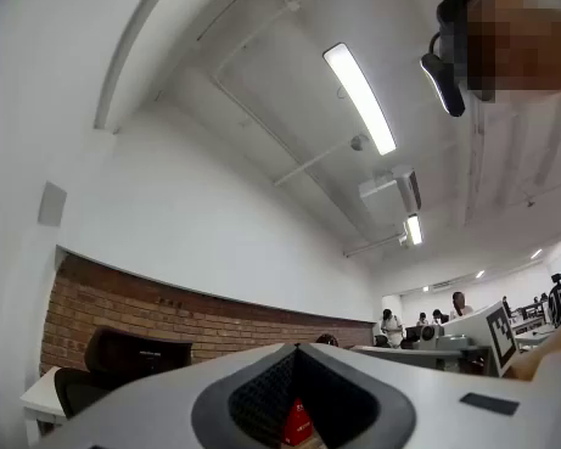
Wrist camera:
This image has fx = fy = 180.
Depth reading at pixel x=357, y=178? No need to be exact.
About 2.8 m
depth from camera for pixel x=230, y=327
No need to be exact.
About 1.5 m
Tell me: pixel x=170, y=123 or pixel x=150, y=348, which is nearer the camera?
Pixel x=150, y=348
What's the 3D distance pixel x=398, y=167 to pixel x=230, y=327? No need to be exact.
About 2.7 m
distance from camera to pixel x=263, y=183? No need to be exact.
About 2.5 m
